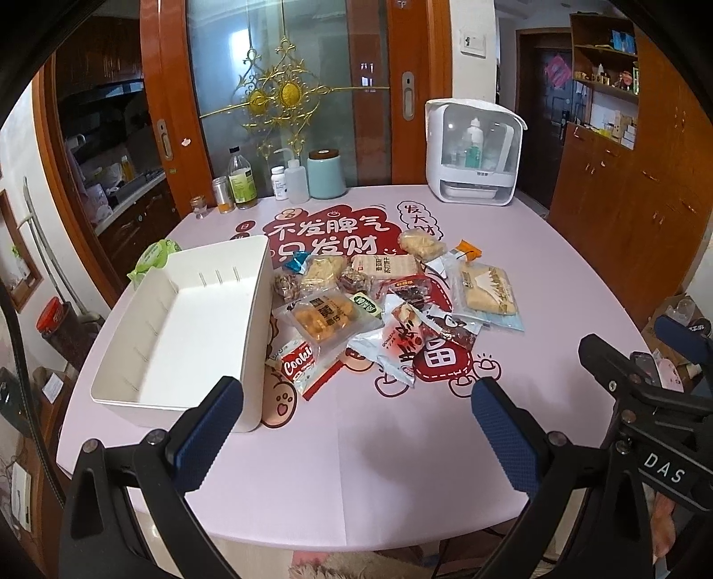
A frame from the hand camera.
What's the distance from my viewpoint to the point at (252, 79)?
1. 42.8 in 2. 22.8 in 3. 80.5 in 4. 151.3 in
2
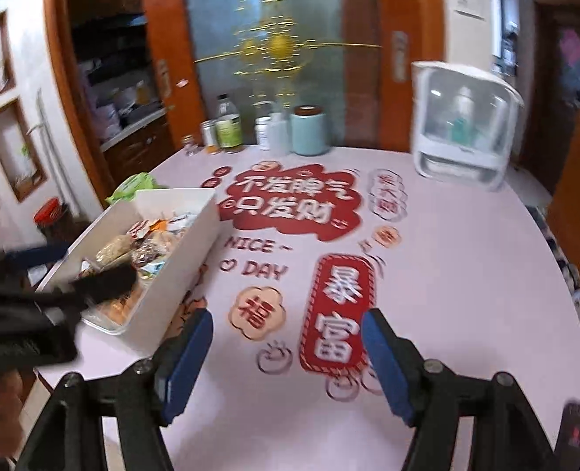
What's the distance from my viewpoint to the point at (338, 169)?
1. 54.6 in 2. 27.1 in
2
